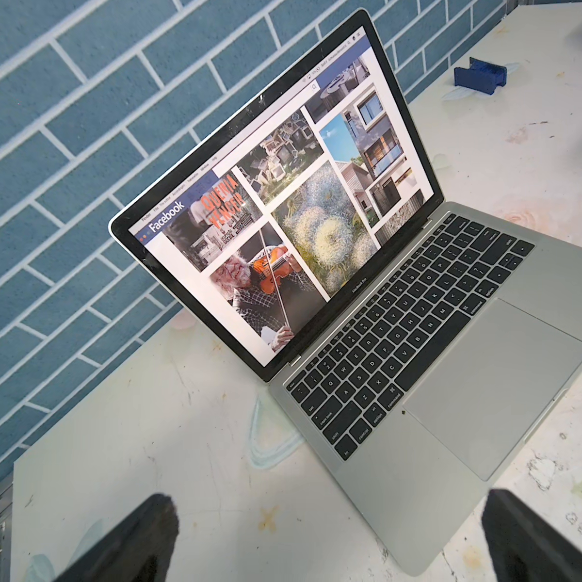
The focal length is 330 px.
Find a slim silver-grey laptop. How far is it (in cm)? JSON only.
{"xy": [419, 322], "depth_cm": 33.9}
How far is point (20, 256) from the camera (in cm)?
37.4
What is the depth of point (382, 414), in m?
0.303
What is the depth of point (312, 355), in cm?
36.4
